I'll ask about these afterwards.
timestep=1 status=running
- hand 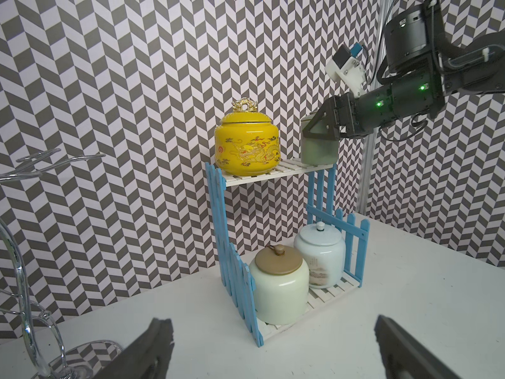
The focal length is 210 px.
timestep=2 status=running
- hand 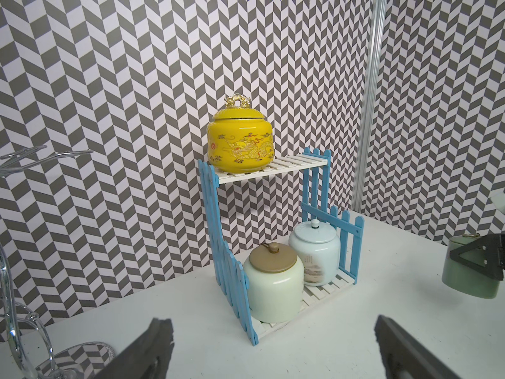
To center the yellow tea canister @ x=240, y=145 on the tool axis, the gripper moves 4.0 cm left and 0.5 cm up.
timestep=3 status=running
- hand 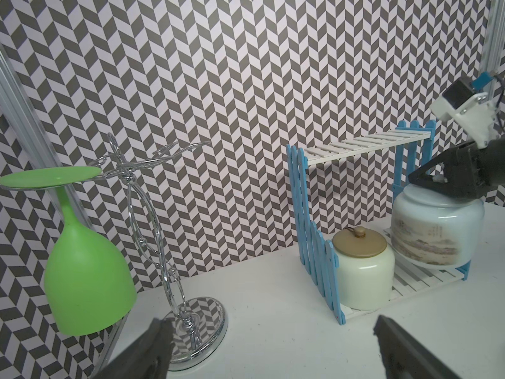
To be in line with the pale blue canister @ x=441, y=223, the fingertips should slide 26.8 cm right.
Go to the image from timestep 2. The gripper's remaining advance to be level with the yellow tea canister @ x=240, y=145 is 31.4 cm.
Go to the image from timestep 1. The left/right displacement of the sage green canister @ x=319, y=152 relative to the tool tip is 11.9 cm right.
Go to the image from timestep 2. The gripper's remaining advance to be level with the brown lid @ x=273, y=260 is 26.6 cm.
